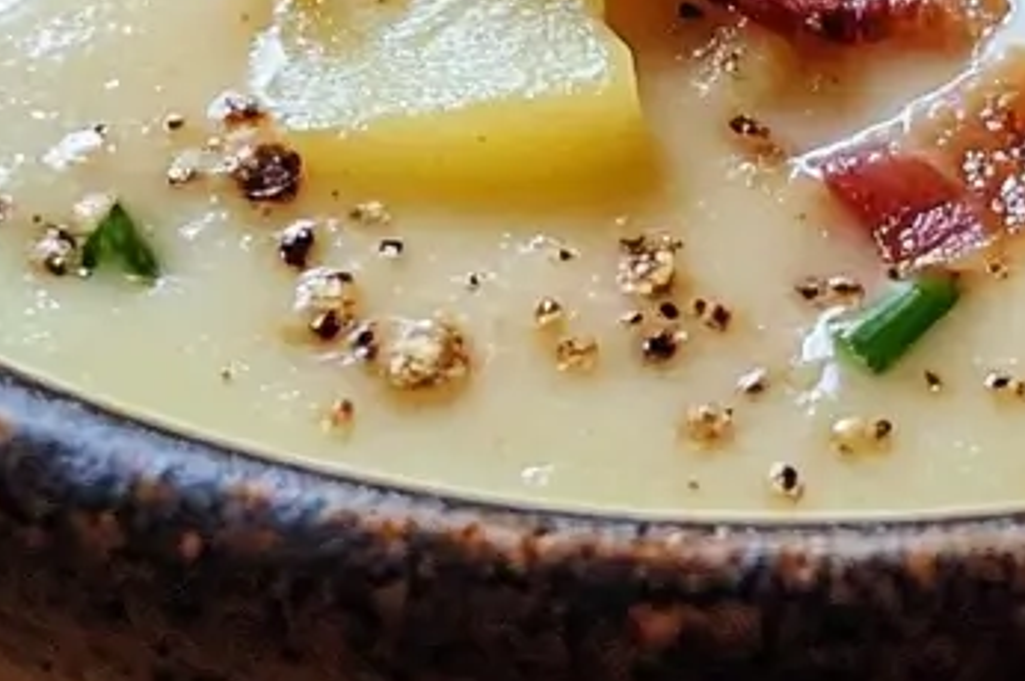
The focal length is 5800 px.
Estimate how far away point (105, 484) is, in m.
0.217
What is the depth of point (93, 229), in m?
0.249
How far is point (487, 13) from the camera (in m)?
0.257
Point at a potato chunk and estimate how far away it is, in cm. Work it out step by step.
Location: (451, 54)
Opposite edges: (262, 19), (641, 96)
Span in the image = √((641 - 262)² + (96 - 19)²) = 387 px
Actual span ≈ 1.7 cm
Distance = focal length × actual span / span in the image = 5800 × 1.7 / 387 = 25.5 cm
